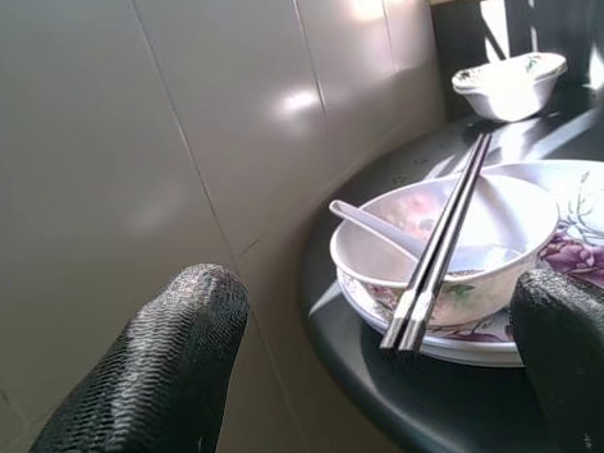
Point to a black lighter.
I don't see a black lighter.
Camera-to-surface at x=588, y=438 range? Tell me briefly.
It's 7.1 centimeters away.
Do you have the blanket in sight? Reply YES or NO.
NO
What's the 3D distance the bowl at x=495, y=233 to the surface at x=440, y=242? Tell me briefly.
About 8.0 centimeters, straight-line.
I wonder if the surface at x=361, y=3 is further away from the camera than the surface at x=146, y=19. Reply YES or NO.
YES
